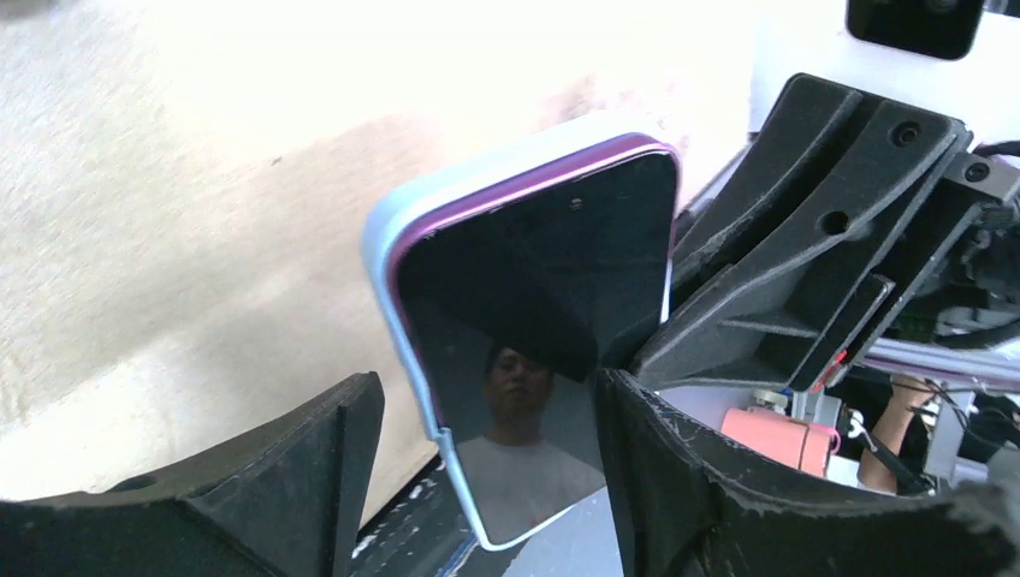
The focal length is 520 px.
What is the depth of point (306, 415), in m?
0.106
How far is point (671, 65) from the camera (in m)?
0.444
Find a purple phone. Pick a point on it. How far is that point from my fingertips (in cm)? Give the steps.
Where the fingertips would meet: pixel (490, 381), depth: about 14.8 cm
Purple phone: pixel (515, 245), depth: about 11.0 cm
Forward = object depth - fingertip depth = 11.0 - 14.8 = -3.8 cm
Right of the fingertips: about 0.7 cm
Down from the fingertips: about -3.5 cm
Distance = sqrt(forward^2 + right^2 + down^2) = sqrt((-3.8)^2 + 0.7^2 + (-3.5)^2) = 5.2 cm
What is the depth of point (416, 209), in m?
0.099
